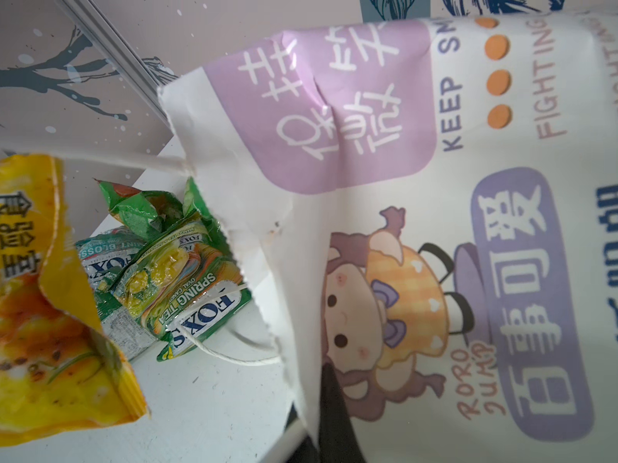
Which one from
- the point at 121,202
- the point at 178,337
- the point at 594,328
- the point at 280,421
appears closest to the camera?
the point at 594,328

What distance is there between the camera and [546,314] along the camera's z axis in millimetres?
83

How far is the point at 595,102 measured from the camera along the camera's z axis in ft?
0.283

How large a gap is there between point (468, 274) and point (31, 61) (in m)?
0.764

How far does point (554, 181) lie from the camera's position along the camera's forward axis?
8.8 centimetres

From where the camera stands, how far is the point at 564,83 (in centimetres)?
9.0

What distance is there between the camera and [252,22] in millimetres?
406

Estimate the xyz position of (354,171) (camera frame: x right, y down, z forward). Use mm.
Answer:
(20, -24, 111)

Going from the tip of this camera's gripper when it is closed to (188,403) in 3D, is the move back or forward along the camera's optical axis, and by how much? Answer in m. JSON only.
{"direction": "forward", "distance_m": 0.198}

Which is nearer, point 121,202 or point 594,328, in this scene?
point 594,328

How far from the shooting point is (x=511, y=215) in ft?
0.299

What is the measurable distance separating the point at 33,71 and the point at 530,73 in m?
0.756

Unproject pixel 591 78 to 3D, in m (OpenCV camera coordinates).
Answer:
(0.100, -0.051, 0.087)

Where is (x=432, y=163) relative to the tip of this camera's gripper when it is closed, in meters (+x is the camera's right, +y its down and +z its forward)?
(0.048, -0.075, 0.008)

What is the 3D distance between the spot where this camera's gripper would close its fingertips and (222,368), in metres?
0.247

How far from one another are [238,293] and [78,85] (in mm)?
581

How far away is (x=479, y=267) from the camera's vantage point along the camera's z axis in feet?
0.300

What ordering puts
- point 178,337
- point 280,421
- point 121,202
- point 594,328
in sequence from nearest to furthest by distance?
1. point 594,328
2. point 280,421
3. point 178,337
4. point 121,202

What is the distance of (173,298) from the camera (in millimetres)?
298

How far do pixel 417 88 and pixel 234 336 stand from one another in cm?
30.1

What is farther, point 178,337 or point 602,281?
point 178,337

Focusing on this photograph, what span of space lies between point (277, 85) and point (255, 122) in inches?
0.68

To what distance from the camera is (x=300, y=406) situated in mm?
68

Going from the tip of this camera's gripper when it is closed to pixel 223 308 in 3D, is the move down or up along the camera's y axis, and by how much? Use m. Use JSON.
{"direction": "down", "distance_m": 0.033}

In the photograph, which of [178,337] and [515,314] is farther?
[178,337]

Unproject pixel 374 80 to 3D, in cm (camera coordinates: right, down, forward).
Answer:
(2.7, -5.7, 10.2)
